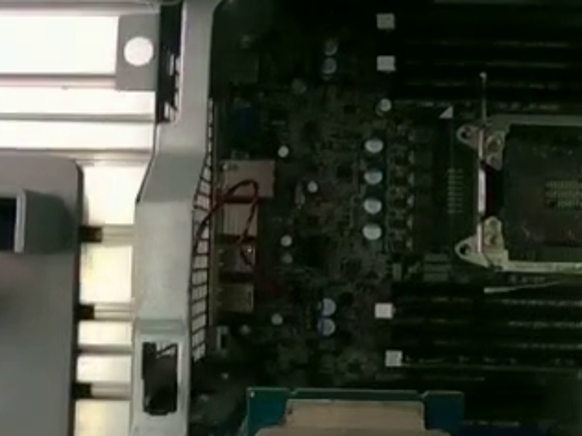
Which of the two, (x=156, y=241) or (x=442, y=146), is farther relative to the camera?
(x=442, y=146)

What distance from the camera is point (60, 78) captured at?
0.387 meters

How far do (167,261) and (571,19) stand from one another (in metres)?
0.249

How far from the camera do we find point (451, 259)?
34.9cm

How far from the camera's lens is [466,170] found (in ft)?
1.148

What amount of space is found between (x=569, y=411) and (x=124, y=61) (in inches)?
10.14

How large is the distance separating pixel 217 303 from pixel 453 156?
132 millimetres

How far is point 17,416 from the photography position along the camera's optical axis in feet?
1.221

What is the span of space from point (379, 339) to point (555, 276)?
8.8 cm

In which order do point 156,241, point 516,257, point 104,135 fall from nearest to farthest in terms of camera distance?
point 156,241 < point 516,257 < point 104,135

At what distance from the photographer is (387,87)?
1.157ft

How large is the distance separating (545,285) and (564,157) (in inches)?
2.42

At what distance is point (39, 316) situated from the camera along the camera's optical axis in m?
0.374

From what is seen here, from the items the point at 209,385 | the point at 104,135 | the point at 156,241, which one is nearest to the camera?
the point at 156,241

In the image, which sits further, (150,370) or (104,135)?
(104,135)

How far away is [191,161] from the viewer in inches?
8.59

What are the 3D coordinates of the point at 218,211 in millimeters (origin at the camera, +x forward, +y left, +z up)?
(326, 32, 3)

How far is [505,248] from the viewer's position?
346 mm

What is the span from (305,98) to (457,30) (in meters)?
0.081

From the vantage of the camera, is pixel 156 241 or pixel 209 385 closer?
pixel 156 241

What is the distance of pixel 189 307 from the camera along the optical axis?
0.675 feet

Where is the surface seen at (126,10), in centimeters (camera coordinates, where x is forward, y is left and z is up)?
(38.6, 8.6, 11.0)

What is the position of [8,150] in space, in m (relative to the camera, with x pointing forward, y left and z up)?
(0.387, 0.148, 0.036)
